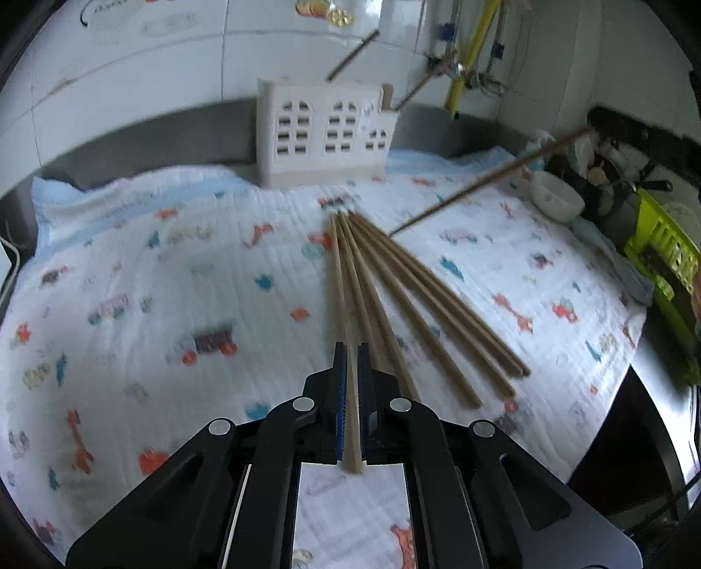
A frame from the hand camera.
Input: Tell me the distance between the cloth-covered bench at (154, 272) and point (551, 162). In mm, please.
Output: The distance is about 747 millimetres.
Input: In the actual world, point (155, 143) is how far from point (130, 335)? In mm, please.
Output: Somewhere around 278 millimetres.
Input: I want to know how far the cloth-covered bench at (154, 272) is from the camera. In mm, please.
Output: That's 201 millimetres.
